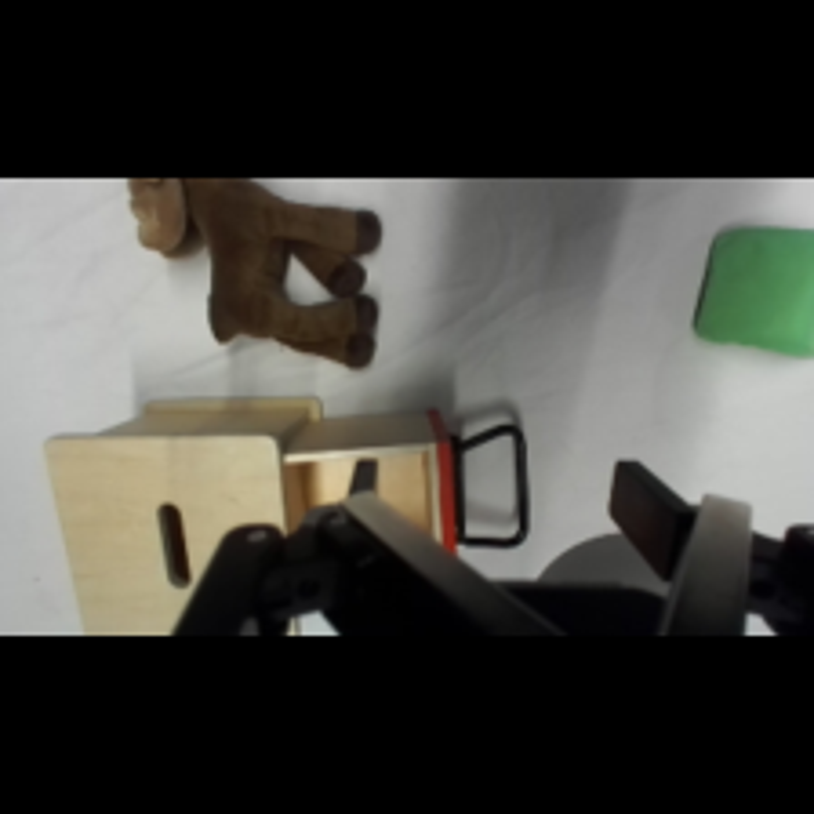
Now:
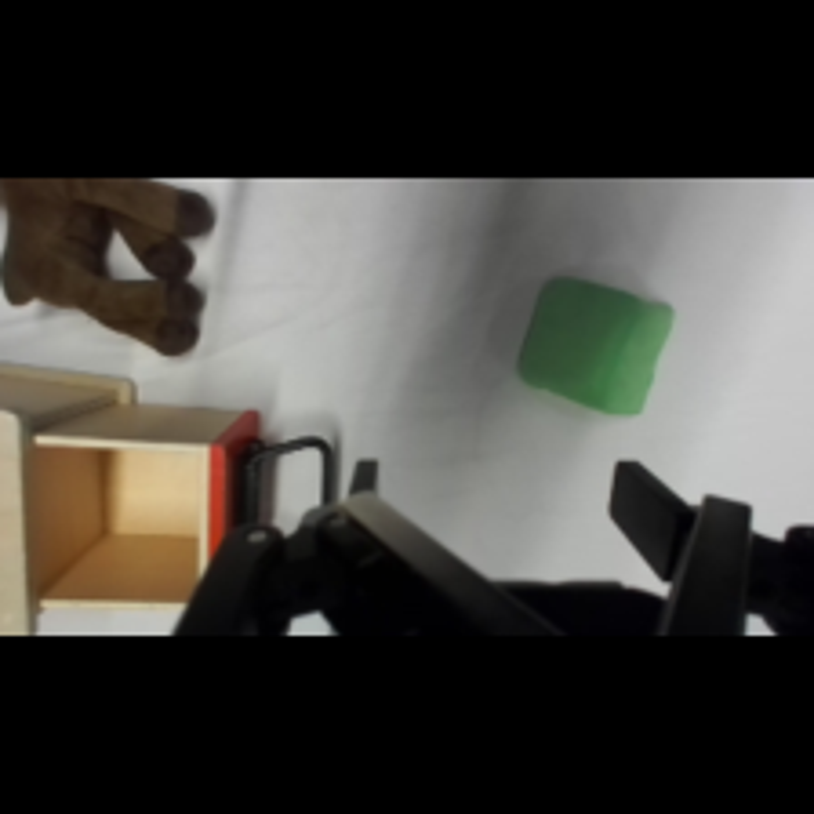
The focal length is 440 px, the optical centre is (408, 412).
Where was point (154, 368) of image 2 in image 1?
[337, 383]
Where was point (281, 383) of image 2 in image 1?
[457, 379]
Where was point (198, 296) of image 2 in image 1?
[375, 308]
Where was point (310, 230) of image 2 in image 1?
[473, 227]
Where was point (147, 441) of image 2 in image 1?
[377, 447]
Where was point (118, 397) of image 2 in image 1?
[310, 415]
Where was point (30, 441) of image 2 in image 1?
[282, 460]
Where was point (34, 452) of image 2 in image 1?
[281, 470]
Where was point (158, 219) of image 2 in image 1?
[343, 242]
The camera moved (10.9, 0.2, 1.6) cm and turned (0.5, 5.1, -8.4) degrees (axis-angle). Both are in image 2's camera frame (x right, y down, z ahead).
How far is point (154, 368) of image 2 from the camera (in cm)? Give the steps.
Same point in image 1: (337, 383)
Lens distortion: small
Corrected for the turn = (337, 383) rotated by (-0.5, -5.1, 8.4) degrees = (301, 373)
Disparity in x = 301 − 154 = 147 px
Pixels from centre = 301 − 408 = -107 px
Depth = (focal length × move right − pixels from centre × move ahead) ÷ disparity = (440 × 10.9 − (-107) × 1.6) ÷ 147 = (4796 − (-171.2)) ÷ 147 = 4967.2 ÷ 147 = 33.8 cm
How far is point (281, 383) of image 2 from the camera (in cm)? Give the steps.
Same point in image 1: (457, 379)
Lens distortion: small
Corrected for the turn = (457, 379) rotated by (-0.5, -5.1, 8.4) degrees = (422, 388)
Disparity in x = 422 − 281 = 141 px
Pixels from centre = 422 − 408 = 14 px
Depth = (focal length × move right − pixels from centre × move ahead) ÷ disparity = (440 × 10.9 − 14 × 1.6) ÷ 141 = (4796 − 22.4) ÷ 141 = 4773.6 ÷ 141 = 33.9 cm
